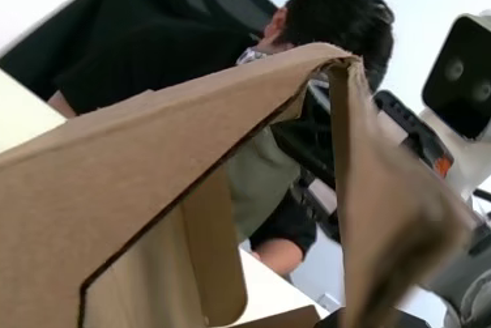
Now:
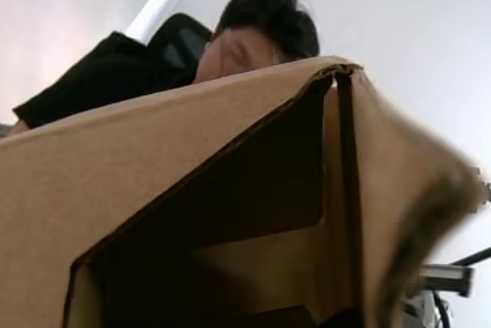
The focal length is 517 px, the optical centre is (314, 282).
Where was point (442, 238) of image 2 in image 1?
moved
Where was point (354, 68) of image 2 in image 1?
on the gripper
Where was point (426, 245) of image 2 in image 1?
on the gripper
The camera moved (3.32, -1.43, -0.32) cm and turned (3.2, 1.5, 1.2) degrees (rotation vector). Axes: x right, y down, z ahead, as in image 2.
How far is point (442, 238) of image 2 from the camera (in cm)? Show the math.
Match in image 1: it moved, so can't triangulate
Depth by eye: about 6.0 cm
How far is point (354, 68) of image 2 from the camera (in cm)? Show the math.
Match in image 1: it moves with the camera, so can't triangulate
Depth by eye: about 6.8 cm
